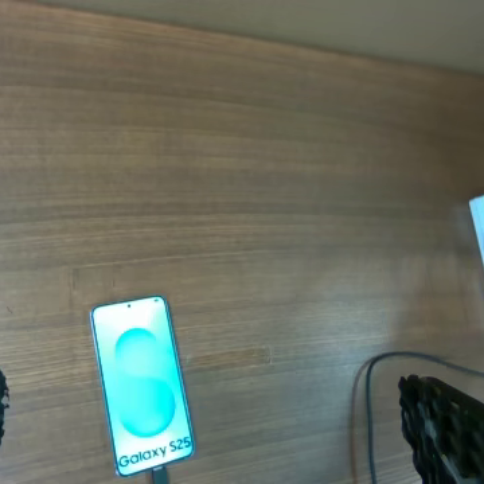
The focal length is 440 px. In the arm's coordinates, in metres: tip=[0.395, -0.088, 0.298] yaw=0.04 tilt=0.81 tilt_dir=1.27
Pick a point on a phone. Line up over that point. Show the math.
Phone: pixel (131, 323)
Spot straight below the gripper: (89, 379)
Offset right in the picture ≈ 0.031 m
Offset up in the picture ≈ 0.049 m
Picture right, in the arm's axes = (cos(yaw), sin(yaw)) = (cos(0.04), sin(0.04)) = (0.999, 0.040)
Picture up, in the arm's axes = (-sin(yaw), cos(yaw)) = (-0.040, 0.999)
Move = offset right * picture right + offset up * picture up = 0.031 * (0.999, 0.040) + 0.049 * (-0.040, 0.999) = (0.029, 0.050) m
New position = tip + move = (0.395, -0.088) + (0.029, 0.050) = (0.424, -0.038) m
Length of the move = sqrt(0.029^2 + 0.050^2) = 0.058 m
Already lined up (within 0.02 m)? 0.058 >= 0.02, so no
